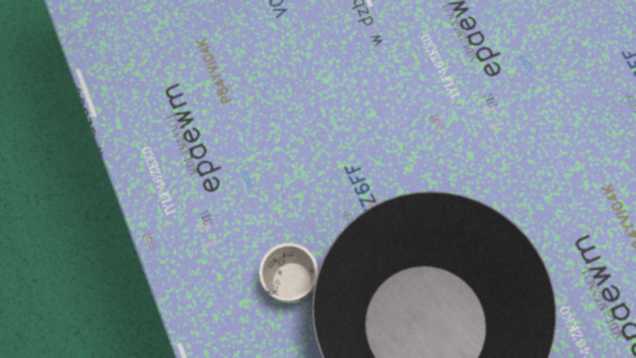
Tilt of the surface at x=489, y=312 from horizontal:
64°
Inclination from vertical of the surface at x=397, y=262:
25°
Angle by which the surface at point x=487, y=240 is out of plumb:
25°
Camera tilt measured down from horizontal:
72°
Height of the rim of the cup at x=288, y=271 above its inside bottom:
5 centimeters
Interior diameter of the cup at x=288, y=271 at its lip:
5 centimeters
